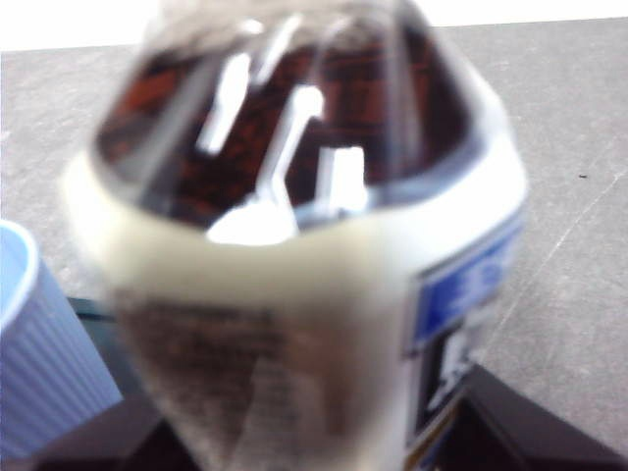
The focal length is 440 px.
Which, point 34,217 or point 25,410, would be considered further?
point 34,217

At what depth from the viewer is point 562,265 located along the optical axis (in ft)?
0.810

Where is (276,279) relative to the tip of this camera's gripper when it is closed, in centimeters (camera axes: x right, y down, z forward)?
(-1.8, -1.3, 3.8)

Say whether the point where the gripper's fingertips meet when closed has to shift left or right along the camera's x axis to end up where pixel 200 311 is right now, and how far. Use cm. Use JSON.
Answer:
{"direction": "left", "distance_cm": 4.4}

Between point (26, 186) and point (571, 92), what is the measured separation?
1.514 feet

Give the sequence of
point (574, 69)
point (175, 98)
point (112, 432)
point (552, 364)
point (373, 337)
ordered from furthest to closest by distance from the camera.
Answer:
point (574, 69)
point (175, 98)
point (552, 364)
point (373, 337)
point (112, 432)

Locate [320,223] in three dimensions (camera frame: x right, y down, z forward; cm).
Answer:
(-0.1, -0.5, 20.8)

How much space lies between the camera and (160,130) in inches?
11.58

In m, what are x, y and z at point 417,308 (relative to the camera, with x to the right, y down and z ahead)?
(0.045, 0.035, 0.208)

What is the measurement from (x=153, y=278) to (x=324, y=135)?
0.394 feet

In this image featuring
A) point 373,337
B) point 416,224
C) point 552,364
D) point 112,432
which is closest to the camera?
point 112,432

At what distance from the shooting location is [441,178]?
0.279 meters

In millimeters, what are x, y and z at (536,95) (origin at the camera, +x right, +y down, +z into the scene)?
(183, -118, 380)

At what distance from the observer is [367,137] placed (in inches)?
10.31

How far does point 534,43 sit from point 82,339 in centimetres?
48.0

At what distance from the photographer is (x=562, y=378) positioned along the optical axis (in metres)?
0.201

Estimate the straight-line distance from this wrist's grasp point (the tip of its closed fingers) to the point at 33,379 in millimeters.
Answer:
86

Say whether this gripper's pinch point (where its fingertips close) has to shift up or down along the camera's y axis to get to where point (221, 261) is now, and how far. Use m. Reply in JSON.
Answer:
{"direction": "up", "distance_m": 0.019}

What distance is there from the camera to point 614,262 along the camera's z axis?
24.5cm

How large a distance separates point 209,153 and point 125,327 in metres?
0.102

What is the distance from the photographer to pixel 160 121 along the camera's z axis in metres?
0.304

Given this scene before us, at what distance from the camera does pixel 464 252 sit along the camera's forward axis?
25.1 cm

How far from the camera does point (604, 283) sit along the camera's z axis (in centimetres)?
23.6

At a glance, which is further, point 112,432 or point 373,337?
point 373,337

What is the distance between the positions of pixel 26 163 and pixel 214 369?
388mm

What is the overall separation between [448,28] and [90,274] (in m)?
0.449

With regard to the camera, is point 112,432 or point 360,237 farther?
point 360,237
